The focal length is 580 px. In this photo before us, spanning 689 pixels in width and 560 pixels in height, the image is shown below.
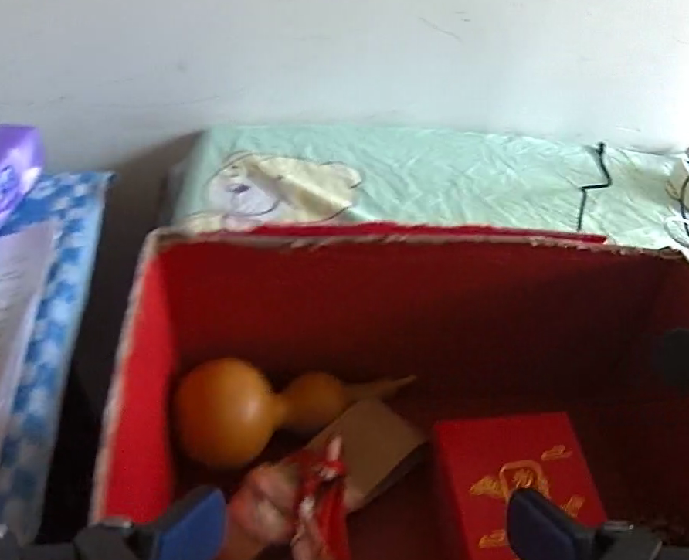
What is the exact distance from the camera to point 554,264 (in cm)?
30.0

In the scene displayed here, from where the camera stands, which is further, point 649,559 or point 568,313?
point 568,313

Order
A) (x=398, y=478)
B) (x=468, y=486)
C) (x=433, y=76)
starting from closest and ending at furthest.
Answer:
(x=468, y=486), (x=398, y=478), (x=433, y=76)

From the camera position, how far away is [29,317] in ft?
1.346

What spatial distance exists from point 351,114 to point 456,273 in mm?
418

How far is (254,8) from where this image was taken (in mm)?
569

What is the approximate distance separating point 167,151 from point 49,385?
1.210 ft

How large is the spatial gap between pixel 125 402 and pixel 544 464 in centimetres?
21.0

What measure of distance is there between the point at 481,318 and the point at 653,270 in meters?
0.110

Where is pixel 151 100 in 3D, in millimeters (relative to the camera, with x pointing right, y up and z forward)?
(-223, 213, 619)

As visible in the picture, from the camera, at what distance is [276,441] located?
0.323 meters

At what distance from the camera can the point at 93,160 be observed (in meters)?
0.653

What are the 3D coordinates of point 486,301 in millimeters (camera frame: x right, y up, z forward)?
(79, -11, 314)

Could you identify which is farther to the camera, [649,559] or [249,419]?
[249,419]

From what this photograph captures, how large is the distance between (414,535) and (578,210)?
42.0 cm

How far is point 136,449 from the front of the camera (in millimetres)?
209

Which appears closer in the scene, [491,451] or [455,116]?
[491,451]

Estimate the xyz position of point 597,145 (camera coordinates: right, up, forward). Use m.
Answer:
(0.338, 0.191, 0.714)

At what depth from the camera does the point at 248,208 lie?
1.702ft

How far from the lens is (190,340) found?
0.308 metres

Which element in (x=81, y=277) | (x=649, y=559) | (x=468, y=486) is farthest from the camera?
(x=81, y=277)

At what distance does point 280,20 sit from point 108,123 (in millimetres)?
233

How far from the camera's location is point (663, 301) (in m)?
0.312
